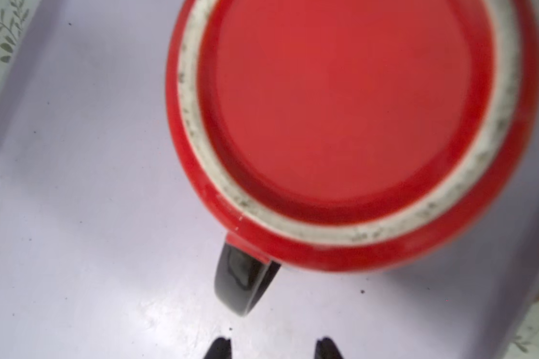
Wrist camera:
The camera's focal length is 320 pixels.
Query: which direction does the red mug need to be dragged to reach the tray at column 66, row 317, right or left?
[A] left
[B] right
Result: A
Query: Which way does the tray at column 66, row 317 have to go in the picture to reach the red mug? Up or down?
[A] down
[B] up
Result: B
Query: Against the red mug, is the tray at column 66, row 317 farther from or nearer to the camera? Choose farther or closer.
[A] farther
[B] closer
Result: A
